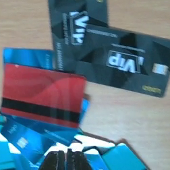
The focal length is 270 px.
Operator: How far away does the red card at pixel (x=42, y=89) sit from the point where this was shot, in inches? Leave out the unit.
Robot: 10.5
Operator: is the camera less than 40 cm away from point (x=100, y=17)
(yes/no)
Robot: yes
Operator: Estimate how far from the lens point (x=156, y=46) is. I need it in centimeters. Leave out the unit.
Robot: 24.3
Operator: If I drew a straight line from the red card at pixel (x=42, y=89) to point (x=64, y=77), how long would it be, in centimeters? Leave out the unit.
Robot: 2.7
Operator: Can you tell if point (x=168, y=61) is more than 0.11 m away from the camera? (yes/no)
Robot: yes
